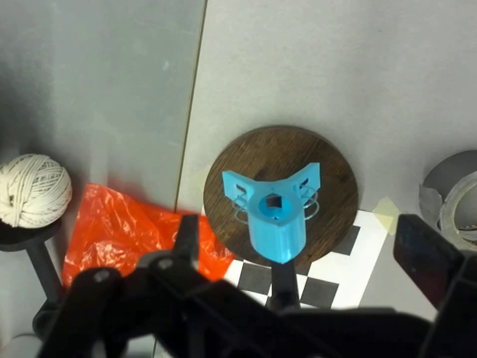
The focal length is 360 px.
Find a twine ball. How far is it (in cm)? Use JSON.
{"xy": [30, 182], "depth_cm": 36.3}
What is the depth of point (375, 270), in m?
0.429
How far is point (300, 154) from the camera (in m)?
0.382
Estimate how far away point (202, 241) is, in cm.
42.8
